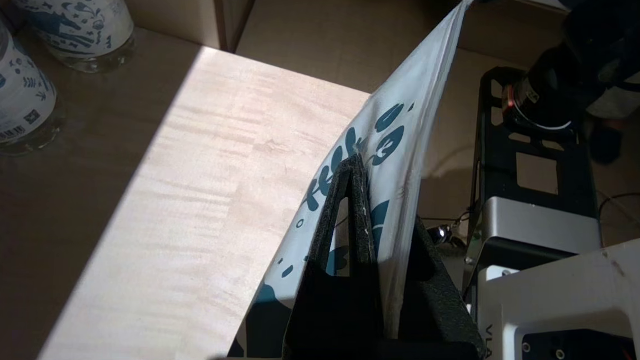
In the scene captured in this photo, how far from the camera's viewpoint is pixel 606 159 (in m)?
1.387

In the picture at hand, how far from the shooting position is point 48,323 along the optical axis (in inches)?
9.29

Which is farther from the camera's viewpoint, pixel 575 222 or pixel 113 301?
pixel 575 222

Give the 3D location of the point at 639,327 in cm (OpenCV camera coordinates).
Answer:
(18.6, 8.6, 20.2)

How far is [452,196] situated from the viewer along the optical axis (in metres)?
1.199

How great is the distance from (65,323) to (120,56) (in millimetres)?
213

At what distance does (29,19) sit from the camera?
0.267 m

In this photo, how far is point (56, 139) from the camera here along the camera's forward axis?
0.289 m

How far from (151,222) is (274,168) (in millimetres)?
102

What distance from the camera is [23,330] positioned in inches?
9.15

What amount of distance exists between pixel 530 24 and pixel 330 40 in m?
0.756

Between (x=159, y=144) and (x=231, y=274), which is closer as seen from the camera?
(x=231, y=274)

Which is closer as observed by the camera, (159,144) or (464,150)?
(159,144)

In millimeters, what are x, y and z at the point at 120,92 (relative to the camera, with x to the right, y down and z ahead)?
(-172, -75, 315)

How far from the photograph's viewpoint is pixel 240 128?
316 mm

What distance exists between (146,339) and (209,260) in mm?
63

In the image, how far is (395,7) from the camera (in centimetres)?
158.0

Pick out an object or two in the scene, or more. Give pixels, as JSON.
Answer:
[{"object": "printed film", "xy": [415, 103]}]
